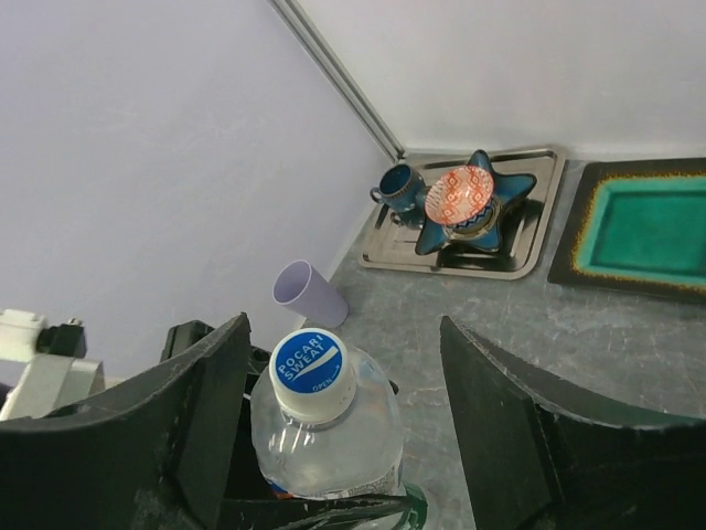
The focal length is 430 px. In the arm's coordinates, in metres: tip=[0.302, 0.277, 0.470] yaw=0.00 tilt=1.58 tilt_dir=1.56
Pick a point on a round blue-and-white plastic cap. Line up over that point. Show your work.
Round blue-and-white plastic cap: at (312, 374)
Going straight down, the gripper lands at: (605, 528)
Gap right in the image: about -0.017 m
Gap up in the image: about -0.012 m (measured parallel to the ground, though from here the point appears above the landing spot)
Image right, in the arm's axes = (cos(yaw), sin(yaw)) = (cos(0.00), sin(0.00)) = (1.000, 0.000)
Image up, in the arm's axes = (-sin(yaw), cos(yaw)) = (0.000, 1.000)
Move = gap right * image right + gap up * image up = -0.017 * (1.000, 0.000) + (-0.012) * (0.000, 1.000) = (-0.017, -0.012) m
New position = tip + move = (0.302, 0.277) + (-0.017, -0.012) = (0.285, 0.265) m
Distance to move = sqrt((-0.017)^2 + (-0.012)^2) = 0.021 m
Lined up before moving (within 0.02 m)? 0.021 >= 0.02, so no
